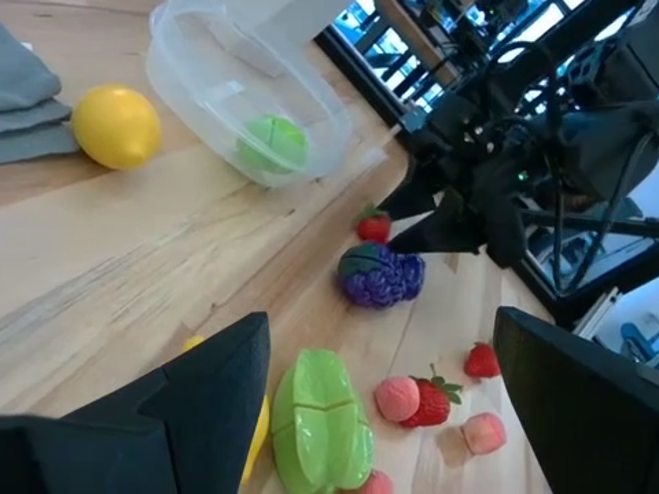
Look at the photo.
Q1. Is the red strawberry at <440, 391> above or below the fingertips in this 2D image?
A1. Below.

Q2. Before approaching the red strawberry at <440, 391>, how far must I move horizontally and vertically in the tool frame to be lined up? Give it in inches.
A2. Right: 2.4 inches, down: 5.7 inches.

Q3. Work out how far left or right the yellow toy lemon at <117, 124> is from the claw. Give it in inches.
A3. Left: 5.0 inches.

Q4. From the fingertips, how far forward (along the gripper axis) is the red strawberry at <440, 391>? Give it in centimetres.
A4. Roughly 16.4 centimetres.

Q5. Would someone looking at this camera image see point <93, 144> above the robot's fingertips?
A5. Yes.

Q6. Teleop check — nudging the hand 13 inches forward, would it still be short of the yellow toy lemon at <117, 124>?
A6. No.

